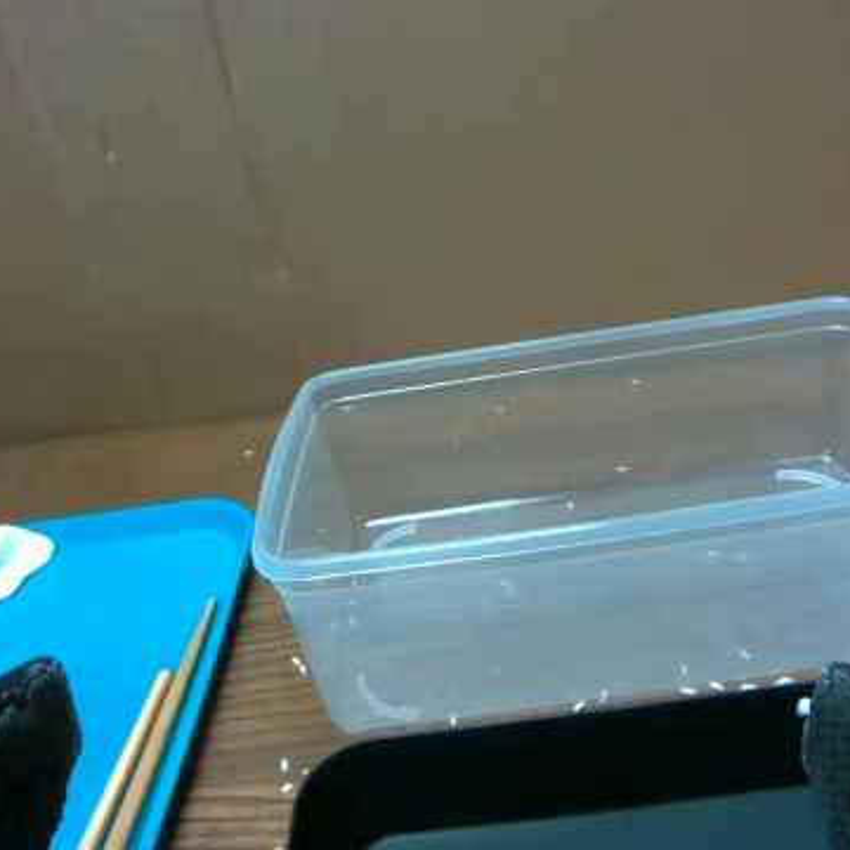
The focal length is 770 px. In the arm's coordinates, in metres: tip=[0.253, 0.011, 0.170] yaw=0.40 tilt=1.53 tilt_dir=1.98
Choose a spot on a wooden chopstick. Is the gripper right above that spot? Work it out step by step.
Wooden chopstick: pixel (168, 711)
Where the gripper would land: below the picture
Gap right in the picture ≈ -0.150 m
Gap up in the picture ≈ 0.179 m
Picture right, in the arm's axes = (cos(yaw), sin(yaw)) = (cos(0.40), sin(0.40)) = (0.921, 0.389)
Picture up, in the arm's axes = (-sin(yaw), cos(yaw)) = (-0.389, 0.921)
Move = gap right × picture right + gap up × picture up = -0.150 × (0.921, 0.389) + 0.179 × (-0.389, 0.921) = (-0.208, 0.107) m
Goal = tip + move = (0.253, 0.011) + (-0.208, 0.107) = (0.045, 0.118) m
Distance to move = √((-0.208)² + 0.107²) = 0.234 m
Lined up (within 0.02 m)? 0.234 ≥ 0.02, so no
